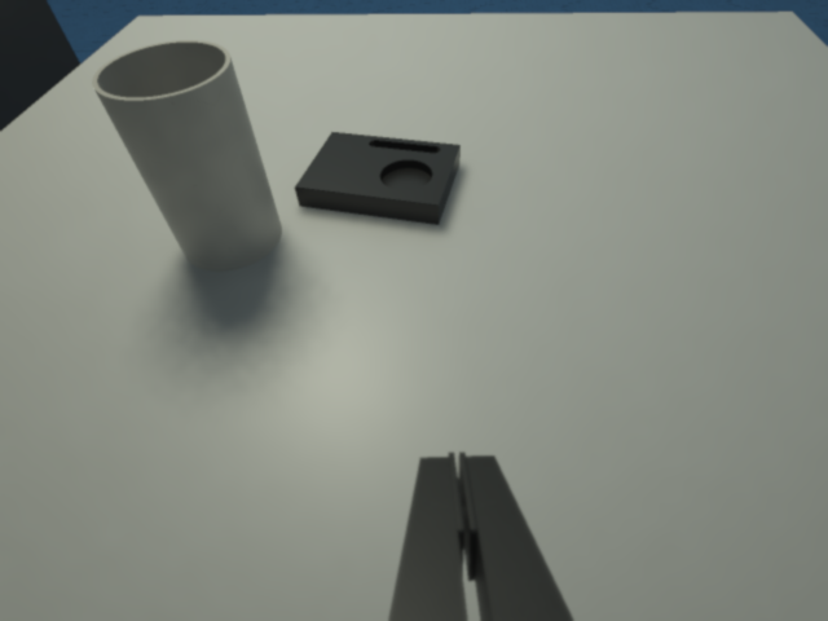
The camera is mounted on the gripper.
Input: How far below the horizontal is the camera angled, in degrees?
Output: 49
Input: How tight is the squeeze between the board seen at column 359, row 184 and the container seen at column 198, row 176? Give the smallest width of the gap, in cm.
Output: 2
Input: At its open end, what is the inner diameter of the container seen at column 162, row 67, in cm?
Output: 7
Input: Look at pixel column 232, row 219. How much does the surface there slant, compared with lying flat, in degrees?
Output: 89
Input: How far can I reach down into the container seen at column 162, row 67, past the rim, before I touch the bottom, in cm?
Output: 12
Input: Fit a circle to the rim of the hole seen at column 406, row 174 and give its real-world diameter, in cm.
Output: 4
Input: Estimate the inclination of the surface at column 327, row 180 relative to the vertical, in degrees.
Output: 90
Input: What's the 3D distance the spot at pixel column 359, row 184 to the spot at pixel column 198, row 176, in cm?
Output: 12
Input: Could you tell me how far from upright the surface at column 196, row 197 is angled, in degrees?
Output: 1
